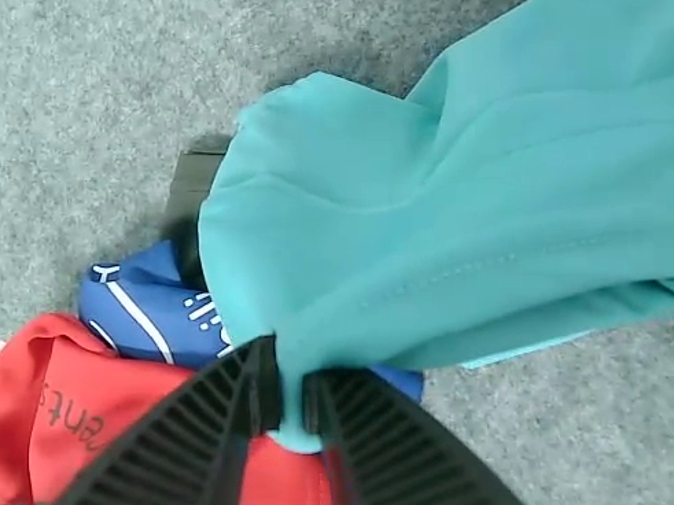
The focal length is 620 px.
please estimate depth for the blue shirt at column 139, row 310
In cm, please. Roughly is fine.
26 centimetres.

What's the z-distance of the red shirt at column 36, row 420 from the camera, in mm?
284 millimetres.

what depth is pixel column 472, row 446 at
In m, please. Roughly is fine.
0.27 metres.

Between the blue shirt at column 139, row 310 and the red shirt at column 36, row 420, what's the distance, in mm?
81 millimetres.

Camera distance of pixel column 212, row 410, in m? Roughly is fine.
0.11 metres.

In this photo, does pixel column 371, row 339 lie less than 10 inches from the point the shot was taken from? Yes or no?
Yes.

